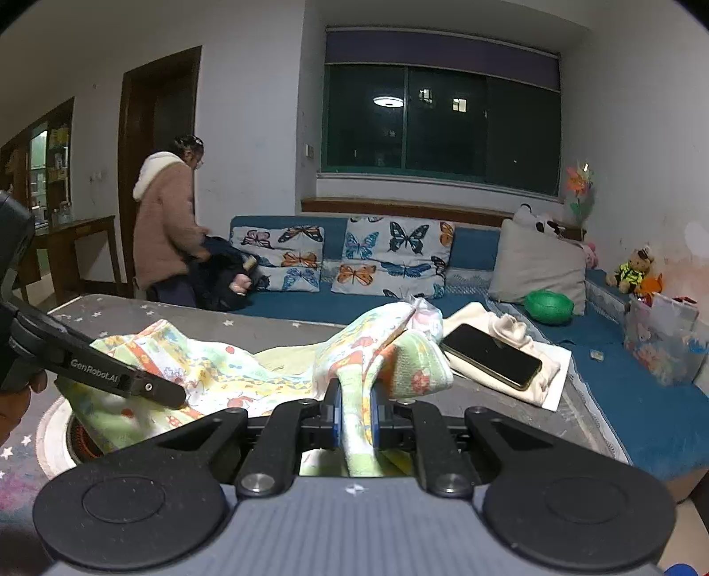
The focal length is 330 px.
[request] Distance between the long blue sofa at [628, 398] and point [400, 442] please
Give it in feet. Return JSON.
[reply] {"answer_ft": 4.0}
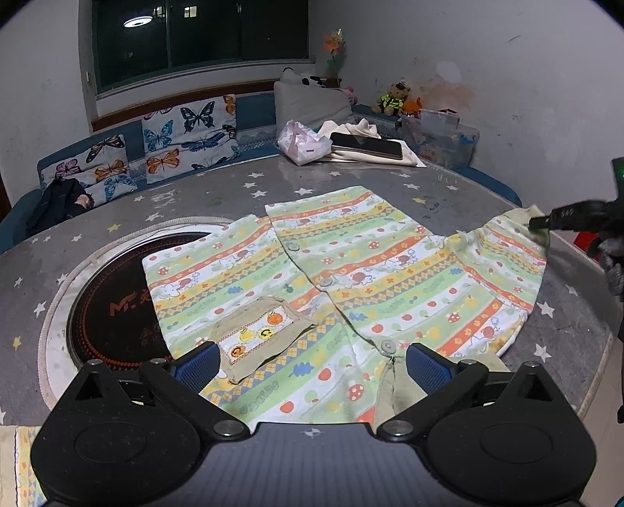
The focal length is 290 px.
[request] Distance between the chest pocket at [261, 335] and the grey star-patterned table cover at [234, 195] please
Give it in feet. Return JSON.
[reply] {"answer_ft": 1.0}
